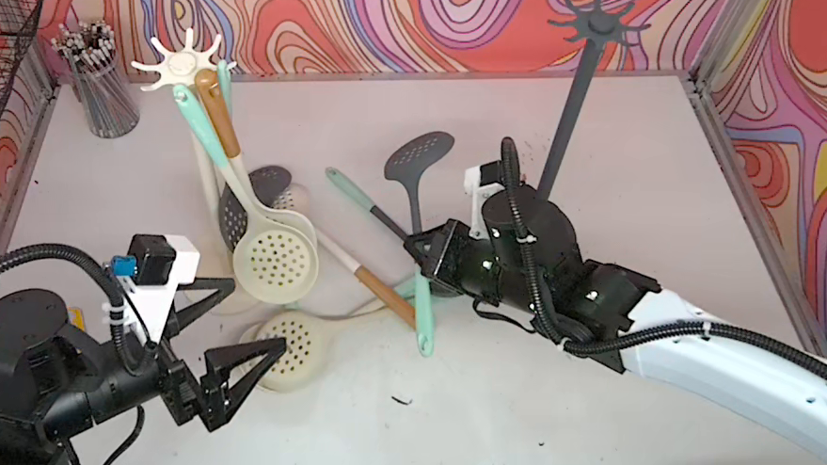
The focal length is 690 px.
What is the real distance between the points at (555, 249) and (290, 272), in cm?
34.5
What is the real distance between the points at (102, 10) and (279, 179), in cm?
42.7
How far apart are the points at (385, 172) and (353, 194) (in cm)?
17.3
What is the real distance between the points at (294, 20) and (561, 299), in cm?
71.8
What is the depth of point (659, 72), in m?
1.267
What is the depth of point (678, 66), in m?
1.269
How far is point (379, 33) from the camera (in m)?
1.200
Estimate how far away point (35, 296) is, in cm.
48.7
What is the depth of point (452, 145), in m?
0.867
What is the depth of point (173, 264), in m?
0.527
